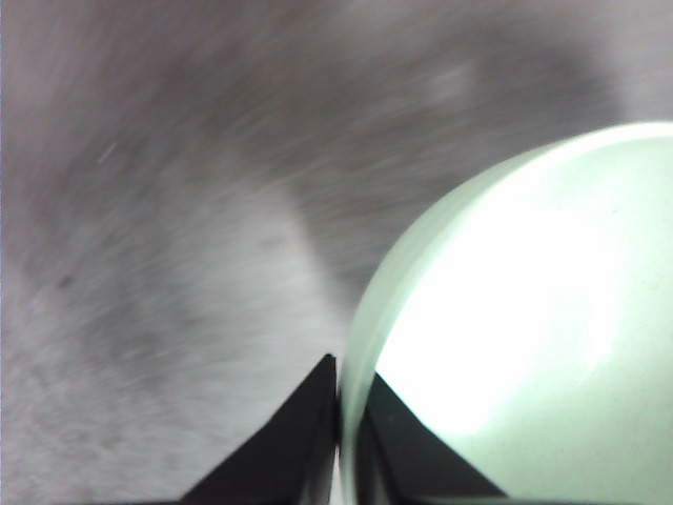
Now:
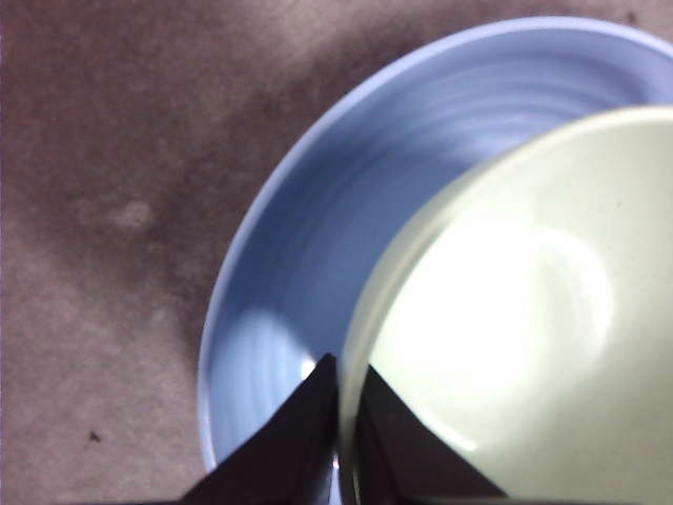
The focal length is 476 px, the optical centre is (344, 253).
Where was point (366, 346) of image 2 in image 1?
moved
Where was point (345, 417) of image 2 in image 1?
moved
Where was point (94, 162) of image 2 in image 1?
out of view
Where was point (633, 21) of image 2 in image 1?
out of view
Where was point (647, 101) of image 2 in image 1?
out of view
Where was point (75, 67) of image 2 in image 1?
out of view
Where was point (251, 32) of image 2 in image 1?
out of view
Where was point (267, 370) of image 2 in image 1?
out of view
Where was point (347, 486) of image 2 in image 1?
on the gripper
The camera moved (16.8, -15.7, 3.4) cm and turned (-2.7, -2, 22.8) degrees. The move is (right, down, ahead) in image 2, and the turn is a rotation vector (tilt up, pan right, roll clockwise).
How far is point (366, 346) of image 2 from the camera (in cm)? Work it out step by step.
Same point in image 1: it moved, so can't triangulate
Estimated depth: about 9.4 cm
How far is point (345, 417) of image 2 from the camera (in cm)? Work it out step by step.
Same point in image 1: it moved, so can't triangulate
Estimated depth: about 9.7 cm
